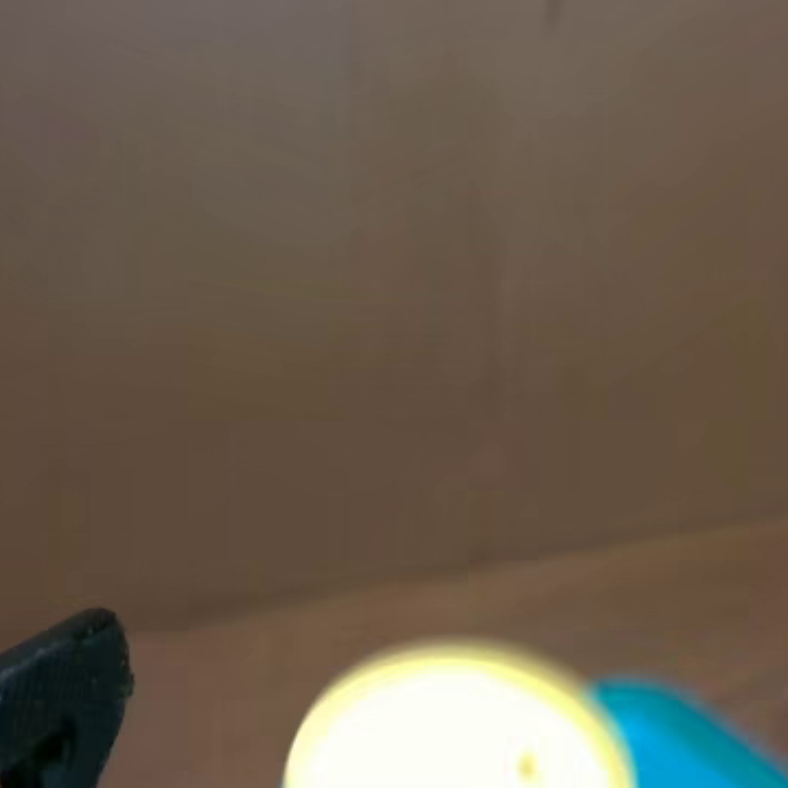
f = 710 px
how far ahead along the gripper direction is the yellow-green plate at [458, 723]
9.0 in
